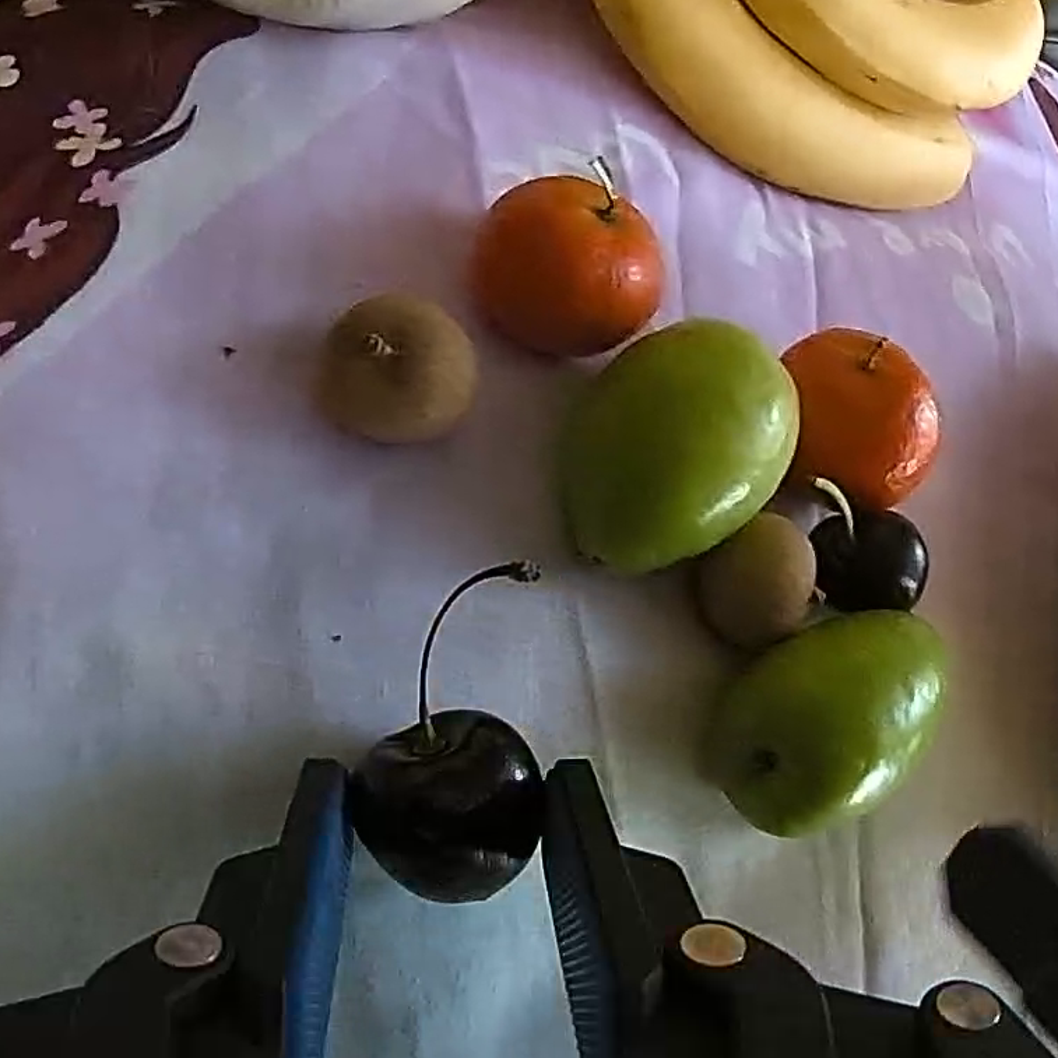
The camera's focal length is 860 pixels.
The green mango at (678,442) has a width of 3.7 cm.
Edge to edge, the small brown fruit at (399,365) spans 2.6 cm.
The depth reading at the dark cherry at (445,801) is 11.4 cm.
